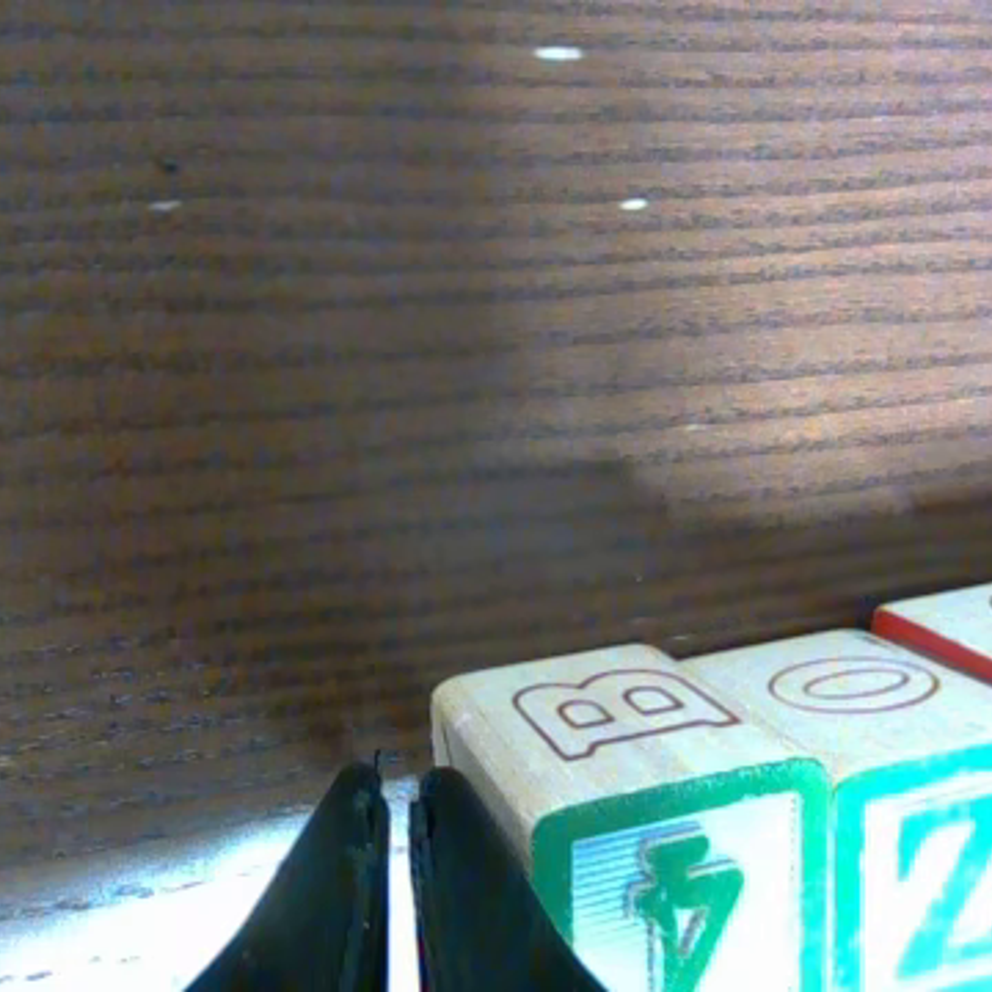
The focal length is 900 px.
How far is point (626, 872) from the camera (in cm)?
7.8
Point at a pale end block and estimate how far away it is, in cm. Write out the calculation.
Location: (657, 800)
Endpoints: (494, 818), (825, 818)
Size in pixels = 825 - 494 = 331 px
True size ≈ 3.1 cm
Distance = focal length × true size / size in pixels = 900 × 3.1 / 331 = 8.4 cm
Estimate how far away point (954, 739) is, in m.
0.09
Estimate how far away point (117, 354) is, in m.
0.09
